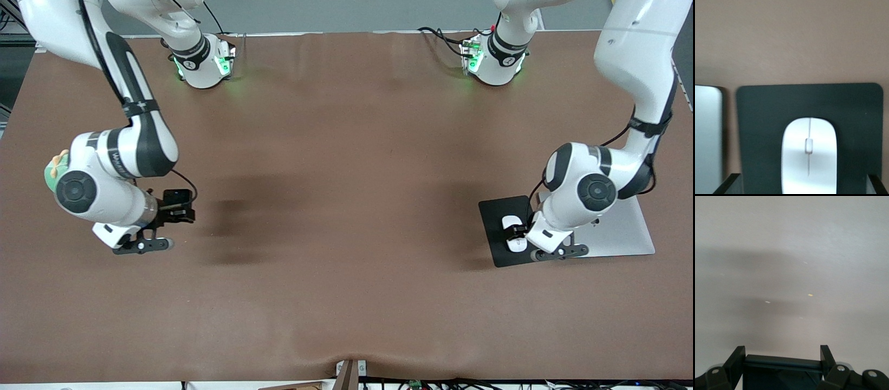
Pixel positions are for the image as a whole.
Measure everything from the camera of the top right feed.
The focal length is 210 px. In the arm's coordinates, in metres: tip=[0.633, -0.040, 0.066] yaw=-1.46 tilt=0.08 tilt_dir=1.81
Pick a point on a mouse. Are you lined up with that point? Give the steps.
Mouse: at (808, 166)
Where the gripper would land: (812, 158)
Error right in the image ≈ -0.004 m
Error up in the image ≈ -0.009 m
Image right, in the arm's axes = (cos(yaw), sin(yaw)) = (cos(-1.46), sin(-1.46)) = (0.111, -0.994)
Image up, in the arm's axes = (-sin(yaw), cos(yaw)) = (0.994, 0.111)
Move = error right × image right + error up × image up = -0.004 × (0.111, -0.994) + (-0.009) × (0.994, 0.111) = (-0.009, 0.003) m
Goal = tip + move = (0.633, -0.040) + (-0.009, 0.003) = (0.624, -0.037) m
Distance to move = √((-0.009)² + 0.003²) = 0.009 m
Lined up (within 0.02 m)? 0.009 < 0.02, so yes
